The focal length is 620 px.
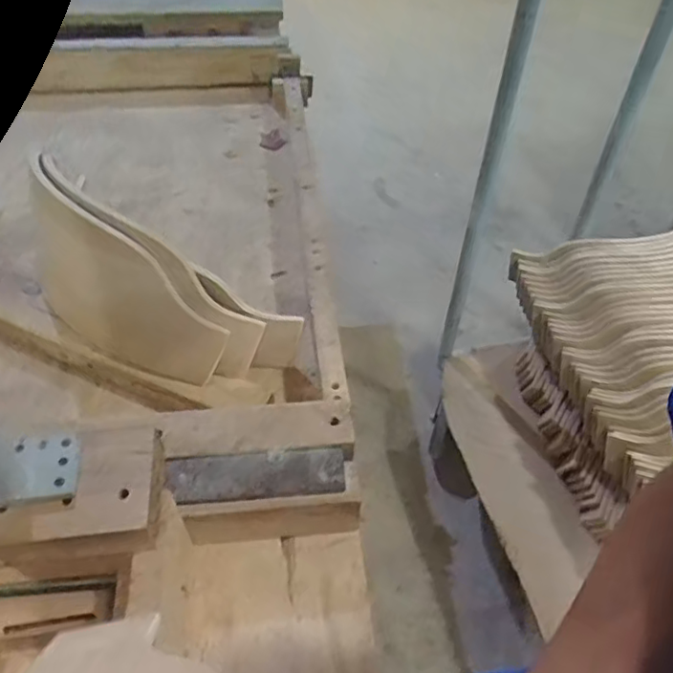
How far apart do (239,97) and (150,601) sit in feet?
3.94

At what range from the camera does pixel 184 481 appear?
0.66m

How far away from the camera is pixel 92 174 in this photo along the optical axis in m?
1.21

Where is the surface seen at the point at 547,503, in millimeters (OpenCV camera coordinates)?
(461, 365, 1365)

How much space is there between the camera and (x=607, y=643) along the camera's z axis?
0.30 m

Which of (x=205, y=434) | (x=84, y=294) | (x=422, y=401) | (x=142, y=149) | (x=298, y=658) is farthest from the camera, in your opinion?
(x=422, y=401)

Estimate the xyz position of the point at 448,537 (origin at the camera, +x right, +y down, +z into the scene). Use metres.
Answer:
(0.287, 0.515, 1.595)

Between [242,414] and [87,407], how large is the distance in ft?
0.80

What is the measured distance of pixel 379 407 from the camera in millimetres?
1884

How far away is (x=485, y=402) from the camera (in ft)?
4.89

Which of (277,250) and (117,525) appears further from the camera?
(277,250)

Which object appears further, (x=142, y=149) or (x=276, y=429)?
(x=142, y=149)

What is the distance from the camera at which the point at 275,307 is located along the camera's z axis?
92.2cm

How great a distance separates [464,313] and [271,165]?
1113 millimetres

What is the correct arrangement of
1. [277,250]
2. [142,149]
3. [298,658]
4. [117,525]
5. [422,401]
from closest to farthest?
[117,525] < [298,658] < [277,250] < [142,149] < [422,401]

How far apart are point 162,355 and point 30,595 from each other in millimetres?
306

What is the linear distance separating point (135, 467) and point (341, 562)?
261 millimetres

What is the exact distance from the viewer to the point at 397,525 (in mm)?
1570

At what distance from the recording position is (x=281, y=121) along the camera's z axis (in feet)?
4.43

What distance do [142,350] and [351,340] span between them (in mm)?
1218

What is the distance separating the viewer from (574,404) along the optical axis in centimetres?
134.9

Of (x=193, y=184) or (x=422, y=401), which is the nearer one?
(x=193, y=184)

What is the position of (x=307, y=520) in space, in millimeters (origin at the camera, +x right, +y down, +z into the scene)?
(-32, 199, 674)
